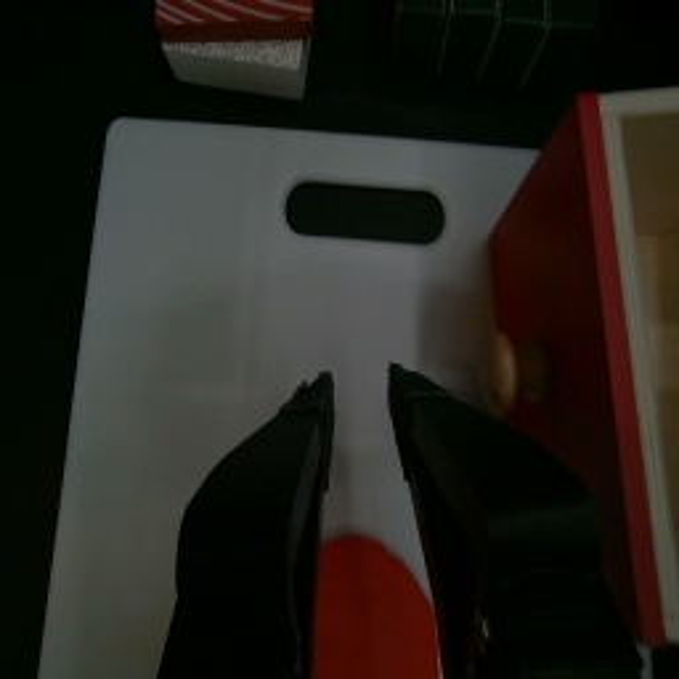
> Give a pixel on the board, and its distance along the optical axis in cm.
(189,322), 19.8 cm
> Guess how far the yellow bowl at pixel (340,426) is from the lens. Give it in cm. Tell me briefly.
I'd need a view that shows the yellow bowl, and this one doesn't.
